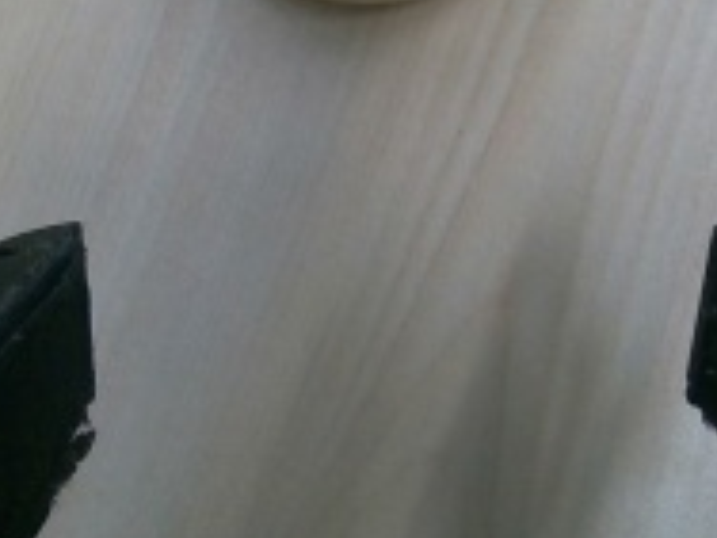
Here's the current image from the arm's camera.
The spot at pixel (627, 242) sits 143 millimeters from the camera.
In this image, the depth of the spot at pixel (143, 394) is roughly 150 millimeters.
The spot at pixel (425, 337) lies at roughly 145 millimeters from the camera.
